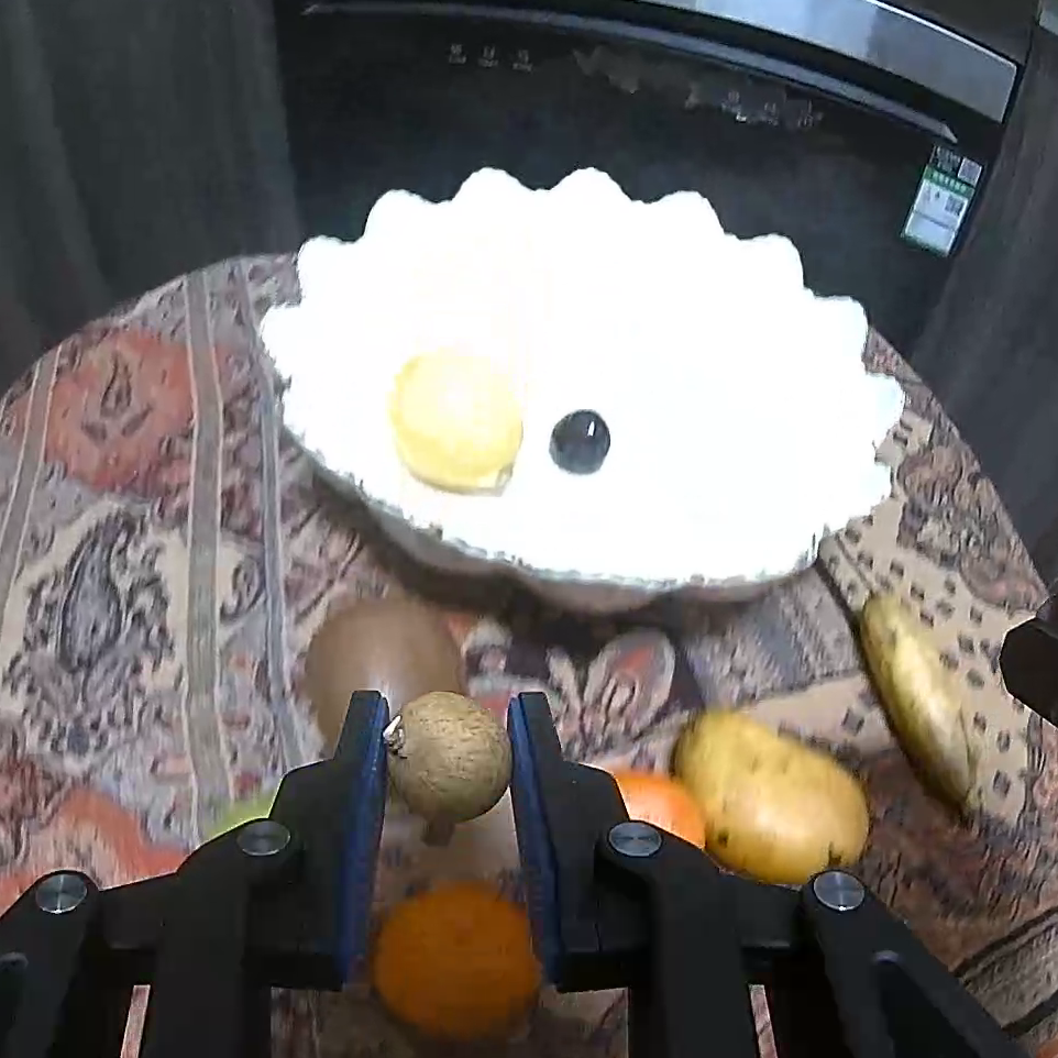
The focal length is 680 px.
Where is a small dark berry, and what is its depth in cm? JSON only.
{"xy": [580, 443], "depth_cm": 28.7}
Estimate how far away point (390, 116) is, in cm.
50.3
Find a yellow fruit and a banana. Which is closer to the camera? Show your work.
Yellow fruit: at (456, 421), depth ≈ 26.3 cm
Banana: at (918, 702), depth ≈ 21.2 cm
Comparison: 21.2 < 26.3
Answer: banana
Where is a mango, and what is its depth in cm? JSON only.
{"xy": [772, 812], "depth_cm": 18.3}
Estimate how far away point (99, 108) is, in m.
0.389
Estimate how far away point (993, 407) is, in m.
0.455
